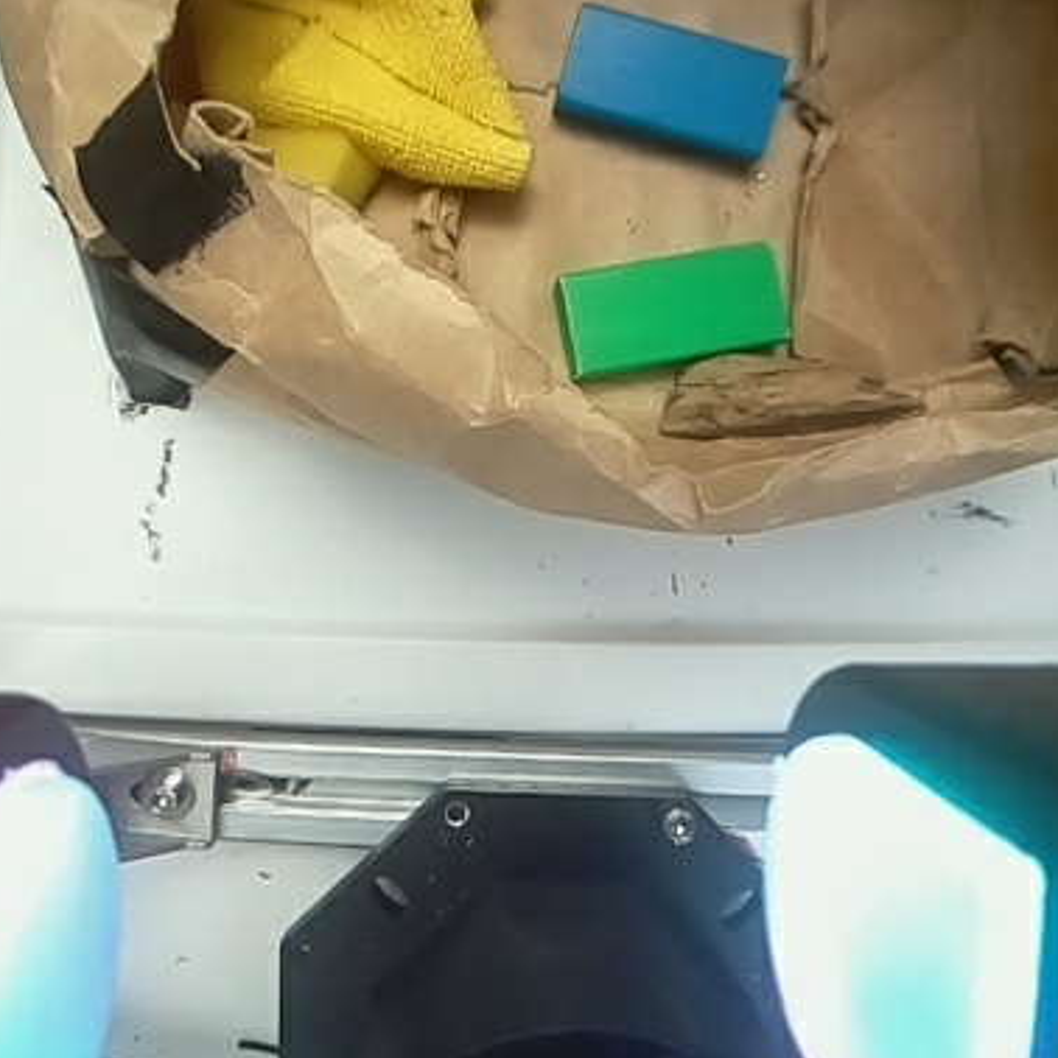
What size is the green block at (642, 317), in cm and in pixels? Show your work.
Real size ≈ 6.2 cm
Opposite edges: (565, 332), (782, 291)
Size in the image = sqrt((782 - 565)^2 + (332 - 291)^2) = 221 px
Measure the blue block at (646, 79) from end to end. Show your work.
Real size ≈ 6.0 cm
Opposite edges: (567, 58), (775, 113)
Size in the image = sqrt((775 - 567)^2 + (113 - 58)^2) = 215 px
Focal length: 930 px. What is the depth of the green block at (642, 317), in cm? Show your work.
Distance from the camera = focal length * real size / size in the image = 930 * 6.2 / 221 = 26.1 cm
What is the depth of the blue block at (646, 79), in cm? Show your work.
Distance from the camera = focal length * real size / size in the image = 930 * 6.0 / 215 = 26.0 cm
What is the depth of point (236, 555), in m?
0.270
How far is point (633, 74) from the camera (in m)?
0.255
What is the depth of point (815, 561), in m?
0.262
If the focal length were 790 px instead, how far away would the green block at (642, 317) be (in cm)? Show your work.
Distance from the camera = focal length * real size / size in the image = 790 * 6.2 / 221 = 22.2 cm
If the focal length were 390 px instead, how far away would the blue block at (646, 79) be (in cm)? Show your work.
Distance from the camera = focal length * real size / size in the image = 390 * 6.0 / 215 = 10.9 cm
